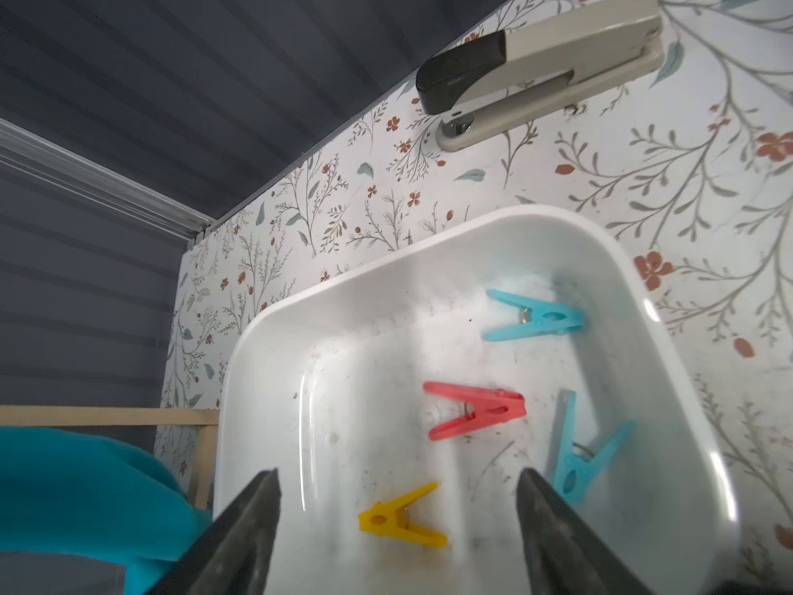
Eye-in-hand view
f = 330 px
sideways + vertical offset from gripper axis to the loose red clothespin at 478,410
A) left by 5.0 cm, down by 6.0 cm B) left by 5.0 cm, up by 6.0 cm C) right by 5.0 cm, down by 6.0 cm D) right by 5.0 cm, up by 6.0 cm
C
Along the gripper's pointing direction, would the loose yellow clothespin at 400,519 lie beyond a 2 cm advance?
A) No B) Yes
B
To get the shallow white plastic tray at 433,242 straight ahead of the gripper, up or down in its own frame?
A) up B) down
A
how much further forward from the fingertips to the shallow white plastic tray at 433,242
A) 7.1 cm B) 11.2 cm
B
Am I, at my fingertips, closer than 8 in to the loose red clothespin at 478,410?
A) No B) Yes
B
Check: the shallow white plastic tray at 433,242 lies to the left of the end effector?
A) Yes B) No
B
